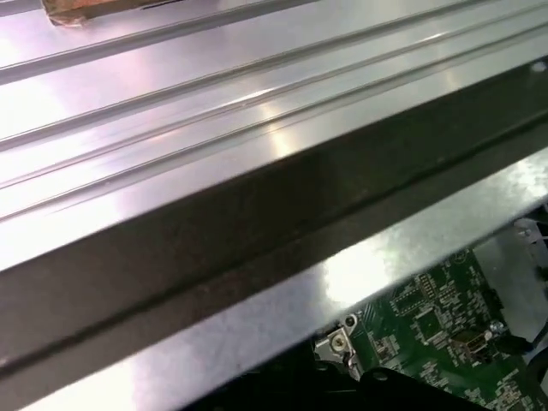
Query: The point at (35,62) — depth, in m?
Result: Approximately 0.196 metres.
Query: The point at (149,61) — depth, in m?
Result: Approximately 0.212 metres.
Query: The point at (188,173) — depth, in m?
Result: Approximately 0.210 metres.
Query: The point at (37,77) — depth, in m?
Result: Approximately 0.196 metres.
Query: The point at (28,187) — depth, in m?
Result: Approximately 0.186 metres.
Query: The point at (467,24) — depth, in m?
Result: Approximately 0.271 metres.
